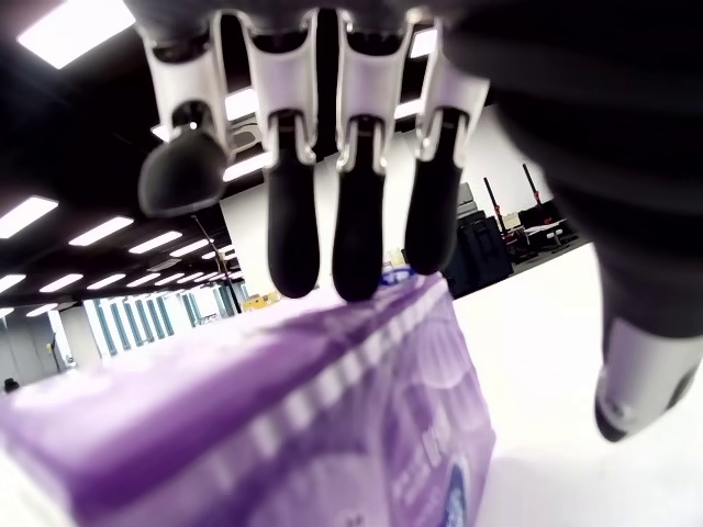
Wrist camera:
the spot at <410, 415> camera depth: 6.5 cm
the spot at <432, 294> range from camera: 10.0 cm
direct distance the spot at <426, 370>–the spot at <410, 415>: 1.5 cm
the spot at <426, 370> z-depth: 7.9 cm
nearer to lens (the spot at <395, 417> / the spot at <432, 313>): the spot at <395, 417>
